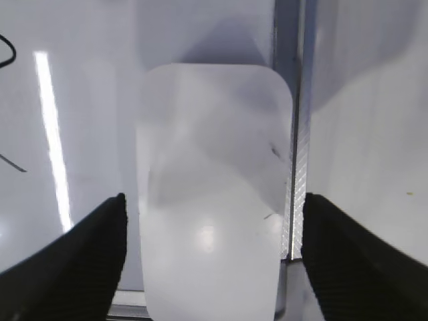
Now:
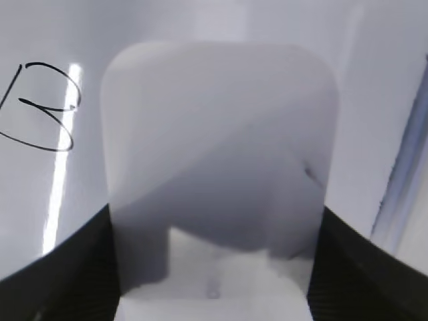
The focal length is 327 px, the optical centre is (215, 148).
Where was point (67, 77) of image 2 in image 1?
out of view
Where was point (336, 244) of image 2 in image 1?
on the gripper
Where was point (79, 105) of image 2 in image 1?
out of view
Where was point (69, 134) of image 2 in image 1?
out of view
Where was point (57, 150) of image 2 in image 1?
out of view
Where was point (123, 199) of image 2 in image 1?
moved
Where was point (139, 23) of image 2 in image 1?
out of view
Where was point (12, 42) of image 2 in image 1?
out of view
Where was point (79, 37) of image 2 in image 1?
out of view
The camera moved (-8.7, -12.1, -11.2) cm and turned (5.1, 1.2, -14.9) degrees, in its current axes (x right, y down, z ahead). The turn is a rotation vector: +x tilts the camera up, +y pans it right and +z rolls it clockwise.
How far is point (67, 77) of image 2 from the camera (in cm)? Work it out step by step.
Same point in image 1: out of view, so can't triangulate
Estimated depth ≈ 26.2 cm
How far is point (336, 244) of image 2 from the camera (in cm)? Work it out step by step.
Same point in image 1: it moves with the camera, so can't triangulate
Estimated depth ≈ 8.7 cm
